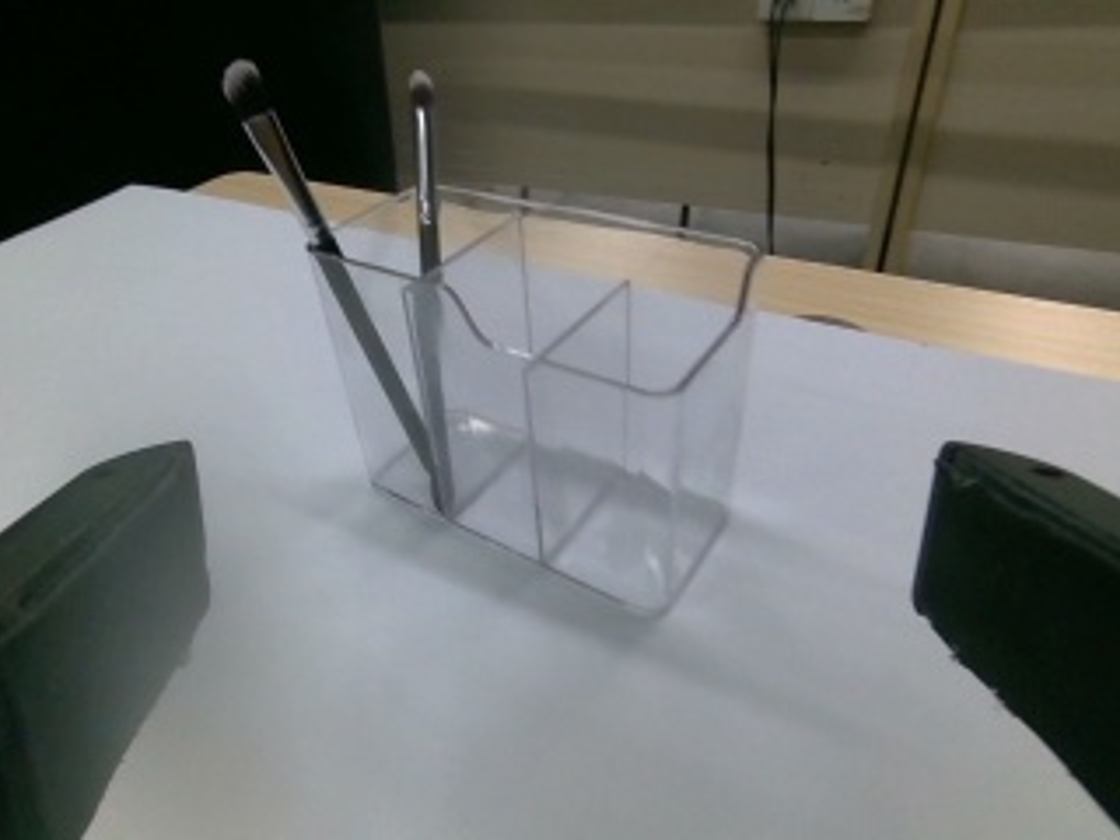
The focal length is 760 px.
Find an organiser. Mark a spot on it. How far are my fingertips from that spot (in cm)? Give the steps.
Where the fingertips would meet: at (551, 462), depth ≈ 11.2 cm
Organiser: at (568, 372), depth ≈ 19.7 cm
Forward = object depth - fingertip depth = 19.7 - 11.2 = 8.5 cm
Right of the fingertips ≈ 1.1 cm
Down from the fingertips ≈ -1.8 cm
Straight-line distance = √(forward² + right² + down²) = √(8.5² + 1.1² + (-1.8)²) = 8.8 cm
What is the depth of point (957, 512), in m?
0.083
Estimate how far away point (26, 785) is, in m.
0.059
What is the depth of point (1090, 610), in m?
0.068
